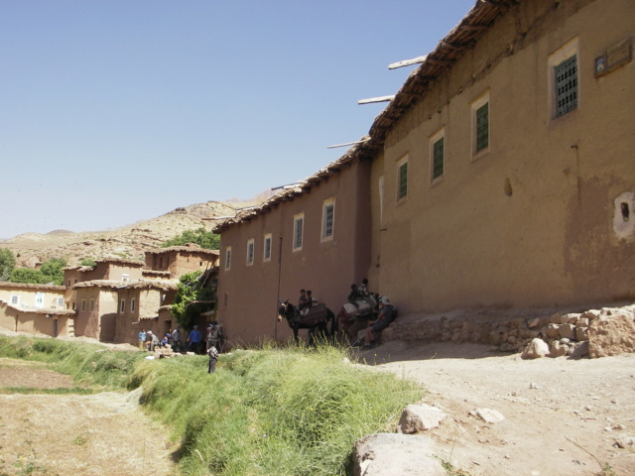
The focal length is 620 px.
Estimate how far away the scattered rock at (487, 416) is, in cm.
571.1
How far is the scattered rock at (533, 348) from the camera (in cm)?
825.8
